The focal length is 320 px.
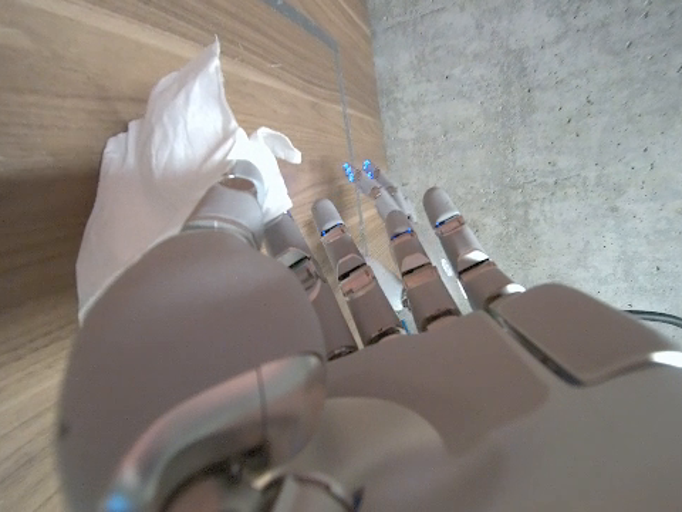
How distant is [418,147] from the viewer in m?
0.718

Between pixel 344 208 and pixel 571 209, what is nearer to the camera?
pixel 344 208

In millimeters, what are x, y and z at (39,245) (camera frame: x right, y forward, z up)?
(-149, 165, 5)

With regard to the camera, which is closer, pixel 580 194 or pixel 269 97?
pixel 269 97

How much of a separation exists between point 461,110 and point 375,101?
0.604ft

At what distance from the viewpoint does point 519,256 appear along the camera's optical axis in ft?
2.259

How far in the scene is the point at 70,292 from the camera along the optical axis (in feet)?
0.570

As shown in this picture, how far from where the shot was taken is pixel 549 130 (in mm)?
615

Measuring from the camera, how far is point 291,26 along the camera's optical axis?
0.399 meters

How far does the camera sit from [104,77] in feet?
0.652

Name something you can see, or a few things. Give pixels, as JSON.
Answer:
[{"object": "crumpled tissue", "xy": [164, 157]}]

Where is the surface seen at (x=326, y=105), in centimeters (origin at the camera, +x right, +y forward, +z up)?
(-2.1, 47.4, 20.3)

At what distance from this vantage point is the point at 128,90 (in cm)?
21.1

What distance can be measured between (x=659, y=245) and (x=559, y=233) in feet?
0.562

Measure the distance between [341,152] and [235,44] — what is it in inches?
9.15

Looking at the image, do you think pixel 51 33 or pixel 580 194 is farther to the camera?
pixel 580 194

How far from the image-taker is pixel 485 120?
0.654 meters

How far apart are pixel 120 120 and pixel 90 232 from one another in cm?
7.1
